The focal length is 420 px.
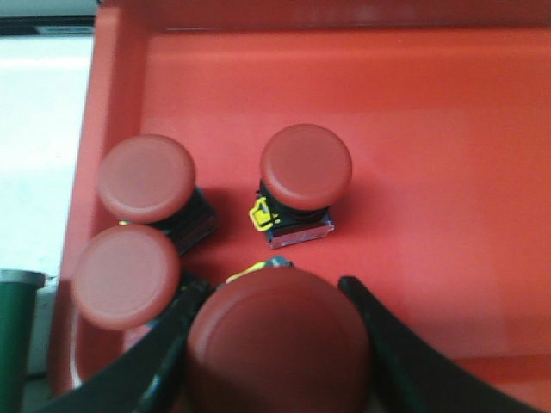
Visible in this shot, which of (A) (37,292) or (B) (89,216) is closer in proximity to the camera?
(A) (37,292)

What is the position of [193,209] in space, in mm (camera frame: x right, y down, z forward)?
(-38, 6, 201)

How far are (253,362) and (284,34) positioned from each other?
257mm

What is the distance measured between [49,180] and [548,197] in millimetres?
298

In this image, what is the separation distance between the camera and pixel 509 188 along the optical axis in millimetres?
257

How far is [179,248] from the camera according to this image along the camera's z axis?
0.705ft

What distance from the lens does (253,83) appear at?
0.916 ft

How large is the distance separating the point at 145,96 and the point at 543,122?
0.840 ft

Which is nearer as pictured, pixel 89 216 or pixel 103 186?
pixel 103 186

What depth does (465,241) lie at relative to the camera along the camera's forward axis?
24.4cm

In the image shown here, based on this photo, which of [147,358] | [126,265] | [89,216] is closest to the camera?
[147,358]

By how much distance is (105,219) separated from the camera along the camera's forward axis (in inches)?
8.67

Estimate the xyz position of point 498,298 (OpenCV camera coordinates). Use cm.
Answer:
(12.3, 5.5, 23.2)

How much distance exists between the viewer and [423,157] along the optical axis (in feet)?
0.863

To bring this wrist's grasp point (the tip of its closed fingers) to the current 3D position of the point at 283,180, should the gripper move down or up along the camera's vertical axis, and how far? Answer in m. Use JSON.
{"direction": "up", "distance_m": 0.039}

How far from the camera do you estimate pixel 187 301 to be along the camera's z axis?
9.8cm

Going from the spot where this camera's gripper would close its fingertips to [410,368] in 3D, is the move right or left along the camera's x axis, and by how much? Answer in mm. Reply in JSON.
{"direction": "right", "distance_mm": 20}

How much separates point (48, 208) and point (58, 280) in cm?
6.5

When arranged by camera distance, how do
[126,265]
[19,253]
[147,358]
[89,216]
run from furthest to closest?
[19,253] → [89,216] → [126,265] → [147,358]

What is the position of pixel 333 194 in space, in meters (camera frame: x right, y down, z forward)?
(0.025, -0.001, 0.171)

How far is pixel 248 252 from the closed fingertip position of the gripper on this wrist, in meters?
0.122

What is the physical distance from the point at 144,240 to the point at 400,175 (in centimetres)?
16.2

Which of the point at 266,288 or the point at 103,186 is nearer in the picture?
the point at 266,288

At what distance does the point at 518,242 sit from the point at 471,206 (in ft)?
0.104

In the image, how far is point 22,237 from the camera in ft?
0.789

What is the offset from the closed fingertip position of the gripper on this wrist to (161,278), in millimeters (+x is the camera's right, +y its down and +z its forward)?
(-44, -2, 39)

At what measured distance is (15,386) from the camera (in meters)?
0.156
